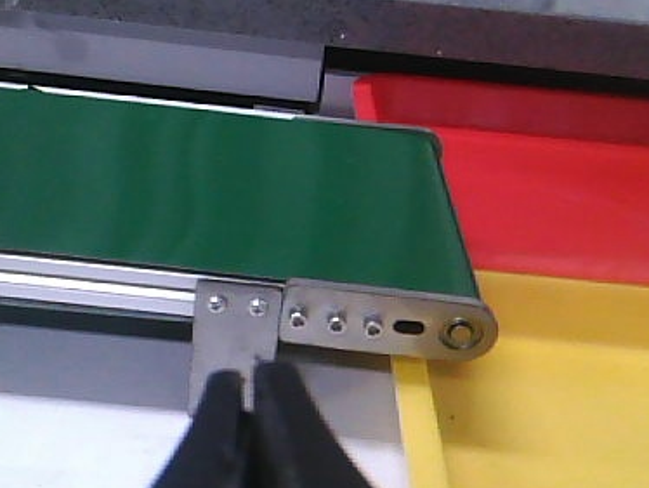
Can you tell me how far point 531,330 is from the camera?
428mm

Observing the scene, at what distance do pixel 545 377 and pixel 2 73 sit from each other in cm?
45.0

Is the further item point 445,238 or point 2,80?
point 2,80

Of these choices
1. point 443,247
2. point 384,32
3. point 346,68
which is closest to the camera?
point 443,247

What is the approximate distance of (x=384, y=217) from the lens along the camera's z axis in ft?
1.229

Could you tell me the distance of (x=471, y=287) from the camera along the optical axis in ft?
1.104

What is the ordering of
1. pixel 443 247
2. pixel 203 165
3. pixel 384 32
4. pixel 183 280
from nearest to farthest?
1. pixel 183 280
2. pixel 443 247
3. pixel 203 165
4. pixel 384 32

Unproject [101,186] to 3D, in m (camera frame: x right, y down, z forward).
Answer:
(-0.097, -0.025, 0.366)

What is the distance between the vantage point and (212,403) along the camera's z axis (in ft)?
0.331

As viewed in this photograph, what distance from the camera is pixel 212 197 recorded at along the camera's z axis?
370 millimetres

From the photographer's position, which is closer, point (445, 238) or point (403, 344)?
point (403, 344)

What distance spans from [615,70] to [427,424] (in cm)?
37.4

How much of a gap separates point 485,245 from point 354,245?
0.549ft

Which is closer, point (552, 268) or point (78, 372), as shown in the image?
point (78, 372)

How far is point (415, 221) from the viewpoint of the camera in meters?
0.375

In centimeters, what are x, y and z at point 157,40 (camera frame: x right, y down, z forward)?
(-12.2, -14.8, 60.8)

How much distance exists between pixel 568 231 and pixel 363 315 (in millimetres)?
241

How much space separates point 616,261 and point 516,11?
7.43 inches

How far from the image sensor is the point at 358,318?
32.6 centimetres

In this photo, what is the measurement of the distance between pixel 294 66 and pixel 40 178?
0.980ft

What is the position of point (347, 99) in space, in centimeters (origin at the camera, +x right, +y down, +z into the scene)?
(1.8, -10.9, 64.3)

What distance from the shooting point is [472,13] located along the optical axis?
0.584 meters

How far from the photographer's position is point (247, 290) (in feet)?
1.058
